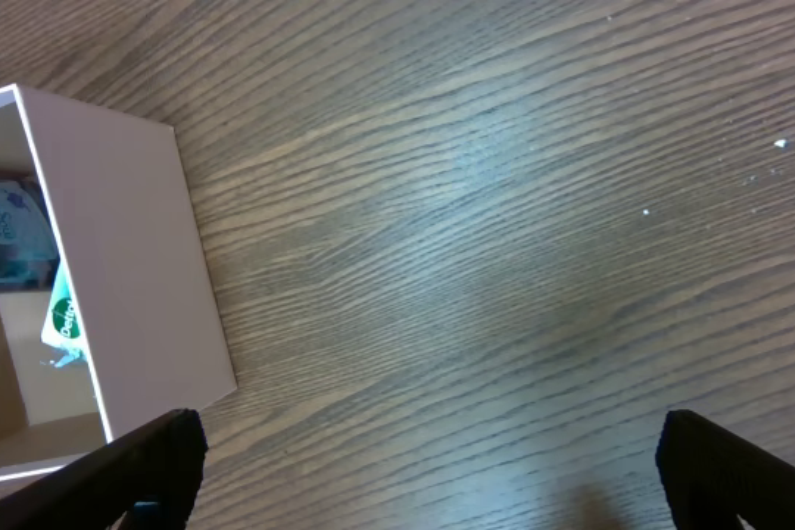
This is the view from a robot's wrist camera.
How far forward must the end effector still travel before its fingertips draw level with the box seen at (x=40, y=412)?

~8.2 inches

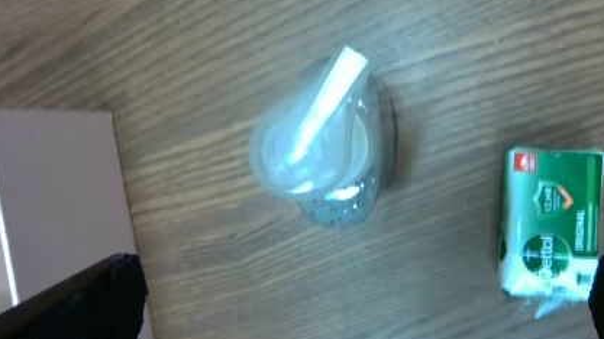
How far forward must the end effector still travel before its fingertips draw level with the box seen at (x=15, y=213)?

~5.2 inches

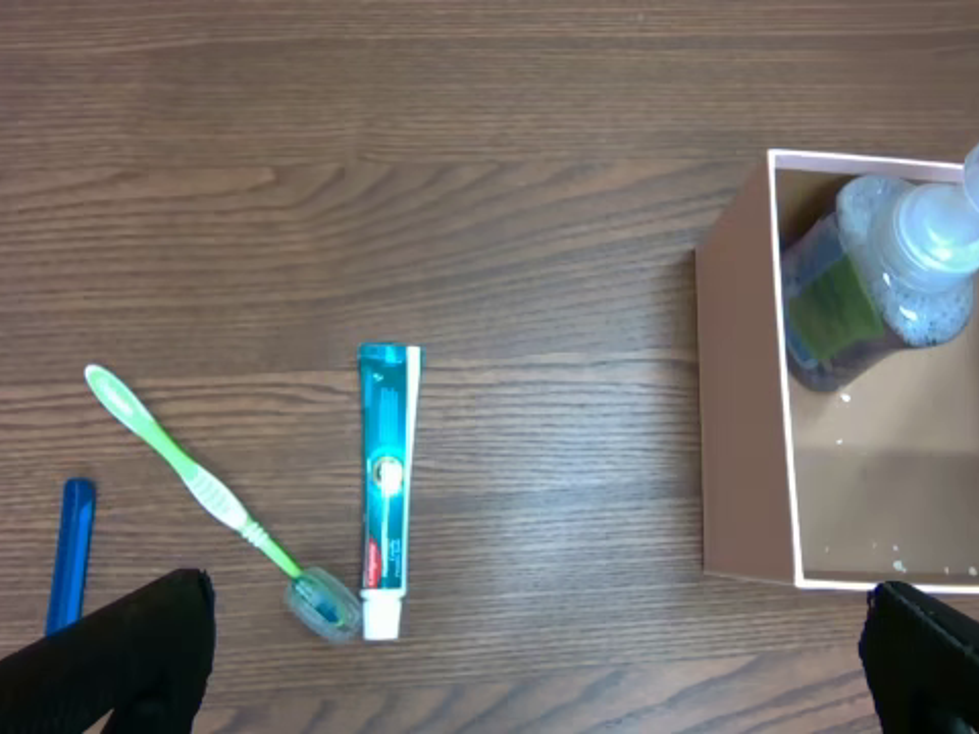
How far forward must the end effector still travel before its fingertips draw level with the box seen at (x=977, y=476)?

~9.3 inches

